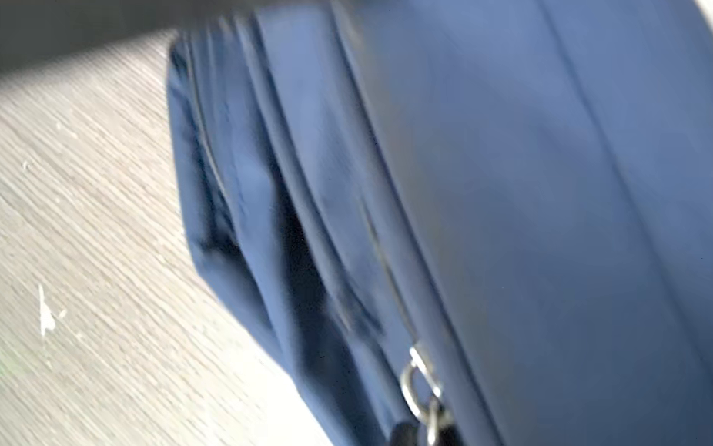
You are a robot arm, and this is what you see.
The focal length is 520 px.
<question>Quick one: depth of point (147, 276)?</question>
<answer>24.8 centimeters</answer>
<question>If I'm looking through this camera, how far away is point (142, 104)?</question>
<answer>23.9 centimeters</answer>
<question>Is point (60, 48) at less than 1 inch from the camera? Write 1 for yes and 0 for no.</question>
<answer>0</answer>
